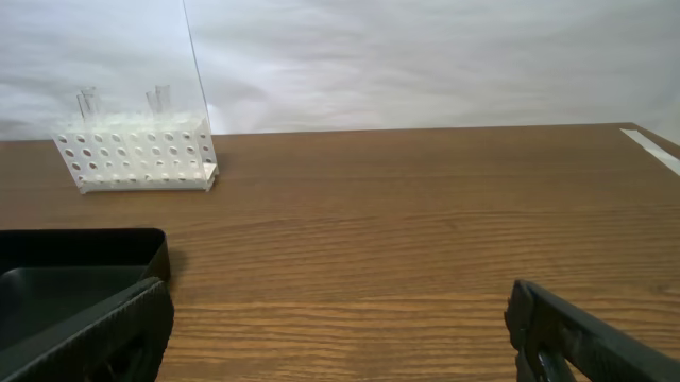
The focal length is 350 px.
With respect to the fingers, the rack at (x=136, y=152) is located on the left.
